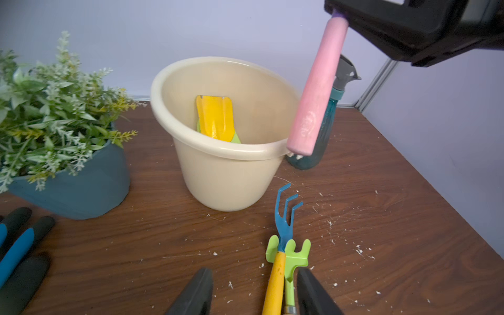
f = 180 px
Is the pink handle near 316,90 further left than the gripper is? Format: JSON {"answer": false}
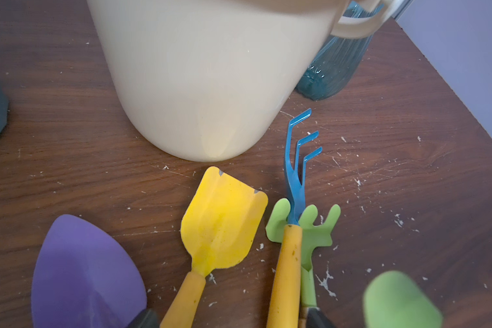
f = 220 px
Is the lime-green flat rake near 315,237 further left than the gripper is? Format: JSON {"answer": false}
